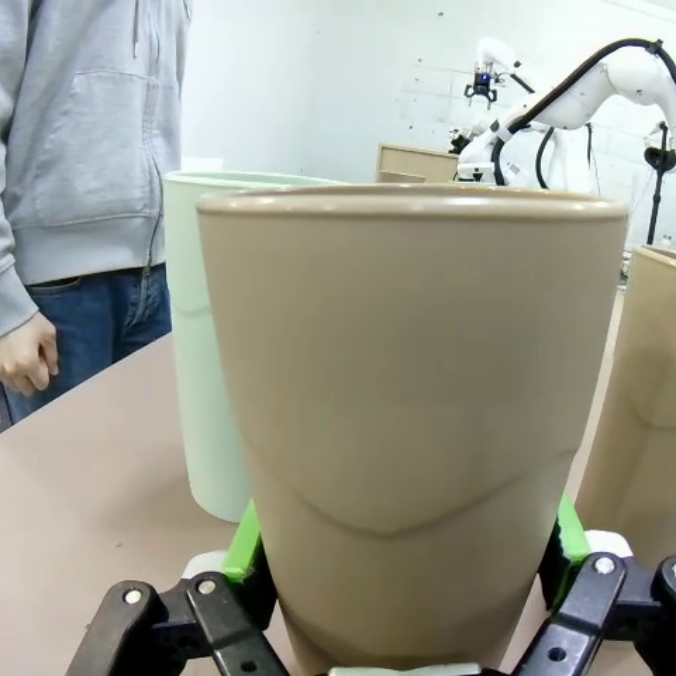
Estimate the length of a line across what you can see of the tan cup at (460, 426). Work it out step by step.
Physical span ≈ 5.8 cm
Endpoints: (238, 426), (585, 426)
Span in pixels = 585 - 238 = 347 px
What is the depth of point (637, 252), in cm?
16.1
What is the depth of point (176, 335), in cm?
21.5
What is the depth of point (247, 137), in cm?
252.3
